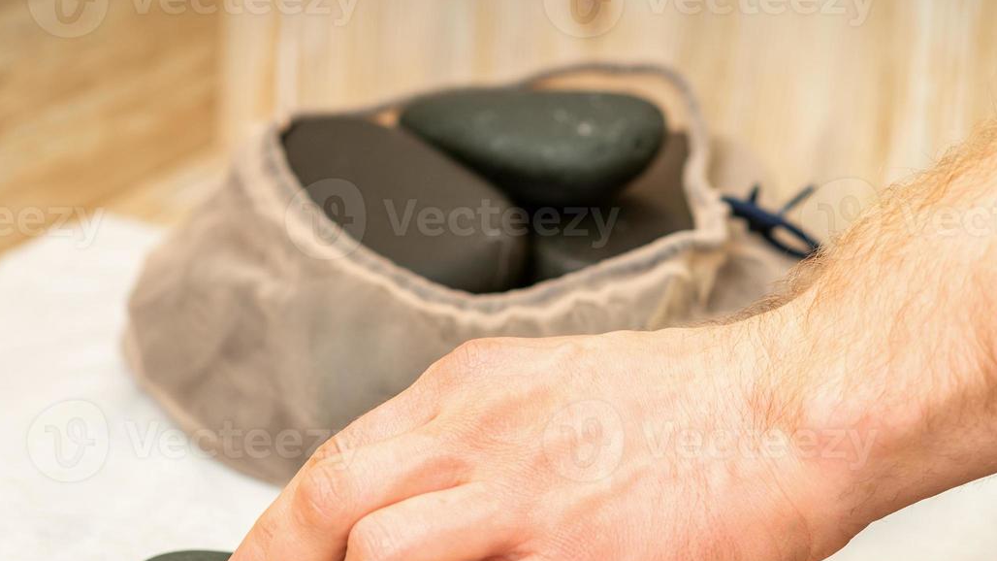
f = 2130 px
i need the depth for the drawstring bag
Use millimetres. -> Roughly 650mm from the viewpoint.
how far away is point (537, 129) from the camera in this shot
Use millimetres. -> Looks like 711mm.
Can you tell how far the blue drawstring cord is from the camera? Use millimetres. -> It's roughly 717mm from the lens.
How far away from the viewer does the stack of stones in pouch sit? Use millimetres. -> Maybe 720mm.
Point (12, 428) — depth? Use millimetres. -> That's 680mm.
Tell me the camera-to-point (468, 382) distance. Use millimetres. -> It's 544mm away.
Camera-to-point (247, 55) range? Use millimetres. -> Somewhere near 911mm.
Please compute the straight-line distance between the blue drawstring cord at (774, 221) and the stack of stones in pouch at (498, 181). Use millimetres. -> Somewhere around 94mm.
